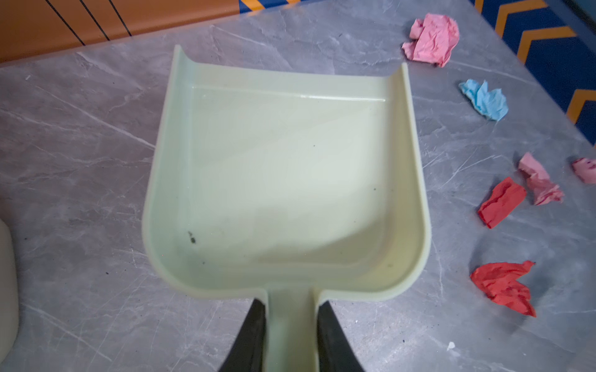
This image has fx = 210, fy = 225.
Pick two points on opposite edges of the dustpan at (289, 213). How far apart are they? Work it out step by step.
Physical size ≈ 12.2 cm
Edges: (145, 202), (429, 225)
Size in the image = √((429 - 145)² + (225 - 202)²) = 285 px
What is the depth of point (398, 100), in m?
0.120
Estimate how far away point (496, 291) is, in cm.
27.8
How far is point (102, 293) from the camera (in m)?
0.239
